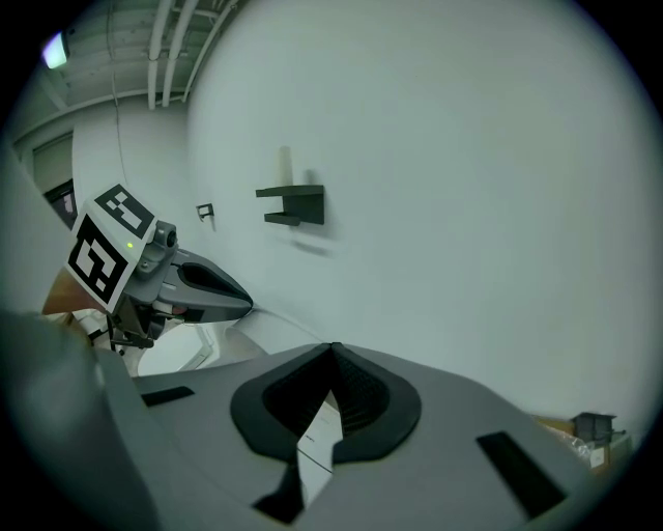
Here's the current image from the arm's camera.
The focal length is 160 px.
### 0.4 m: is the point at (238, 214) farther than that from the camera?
Yep

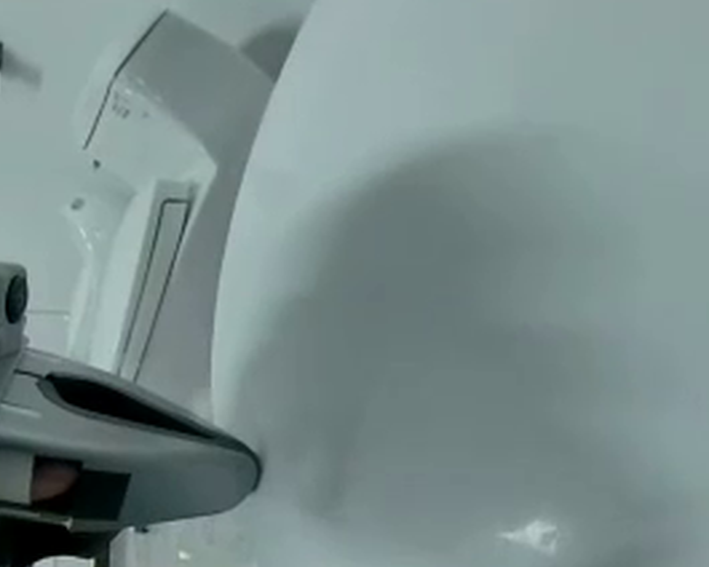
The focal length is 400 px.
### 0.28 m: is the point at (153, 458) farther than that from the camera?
Nope

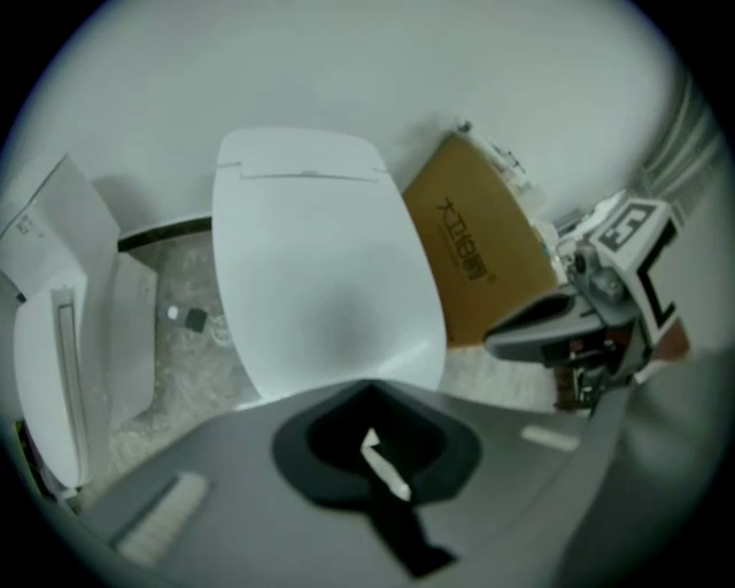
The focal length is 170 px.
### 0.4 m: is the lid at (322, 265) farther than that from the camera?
Nope

